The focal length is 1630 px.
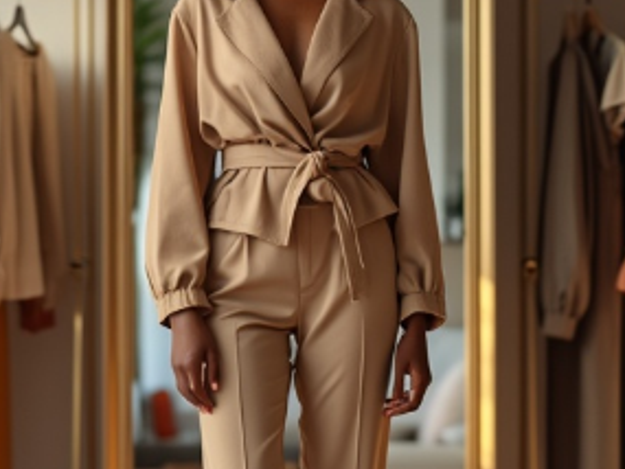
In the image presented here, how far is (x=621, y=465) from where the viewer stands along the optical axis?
3978 millimetres

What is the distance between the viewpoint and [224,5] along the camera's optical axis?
8.87ft

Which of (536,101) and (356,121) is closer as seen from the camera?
(356,121)

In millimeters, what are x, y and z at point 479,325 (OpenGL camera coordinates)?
(391, -214, -3832)

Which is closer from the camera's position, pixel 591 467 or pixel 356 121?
pixel 356 121

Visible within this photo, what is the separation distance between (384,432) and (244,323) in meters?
0.31

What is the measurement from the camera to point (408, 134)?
2.80 metres

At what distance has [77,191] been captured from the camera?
410 centimetres

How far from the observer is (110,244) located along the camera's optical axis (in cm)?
378

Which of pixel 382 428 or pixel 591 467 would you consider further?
pixel 591 467

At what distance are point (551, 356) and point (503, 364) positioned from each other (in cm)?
19

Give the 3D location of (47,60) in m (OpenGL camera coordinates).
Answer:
(-0.65, 0.43, -4.02)

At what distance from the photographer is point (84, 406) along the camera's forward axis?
164 inches

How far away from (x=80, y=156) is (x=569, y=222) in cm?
125

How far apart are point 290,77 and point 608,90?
1429mm

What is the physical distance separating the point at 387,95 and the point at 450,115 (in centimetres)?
109

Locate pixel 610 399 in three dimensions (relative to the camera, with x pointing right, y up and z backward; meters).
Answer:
(0.72, -0.40, -3.92)

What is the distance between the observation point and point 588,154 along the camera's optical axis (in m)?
3.92

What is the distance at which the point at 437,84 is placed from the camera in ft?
12.7

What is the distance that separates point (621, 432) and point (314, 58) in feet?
5.55

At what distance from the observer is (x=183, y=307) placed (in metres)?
2.60
